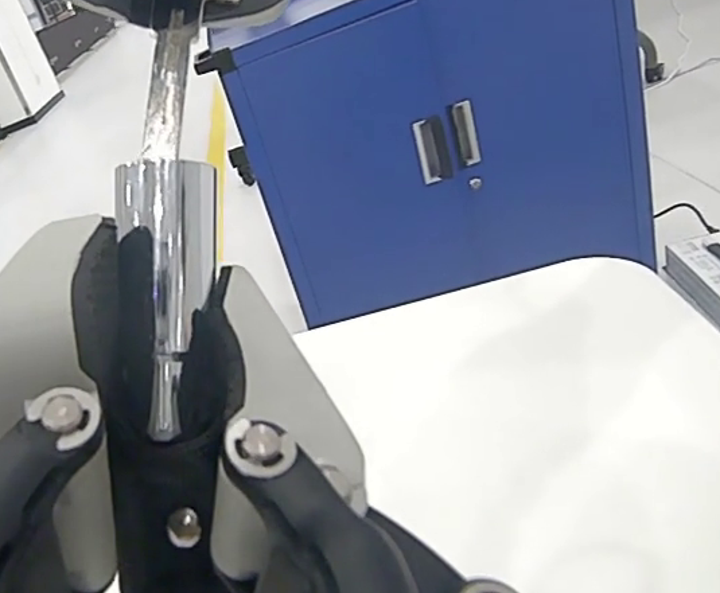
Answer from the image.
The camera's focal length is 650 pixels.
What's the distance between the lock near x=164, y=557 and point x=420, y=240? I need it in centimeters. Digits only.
110.9
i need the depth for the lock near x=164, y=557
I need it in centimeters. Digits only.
10.4
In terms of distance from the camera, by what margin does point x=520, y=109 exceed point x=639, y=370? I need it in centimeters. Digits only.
61.8
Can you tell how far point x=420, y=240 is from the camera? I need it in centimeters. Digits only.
119.5
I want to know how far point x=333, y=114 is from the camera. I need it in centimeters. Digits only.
105.9
